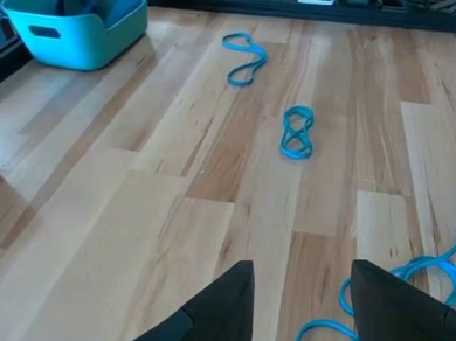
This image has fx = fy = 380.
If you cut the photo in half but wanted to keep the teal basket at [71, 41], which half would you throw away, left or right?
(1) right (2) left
1
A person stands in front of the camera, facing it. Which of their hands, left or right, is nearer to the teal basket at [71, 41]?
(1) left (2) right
2
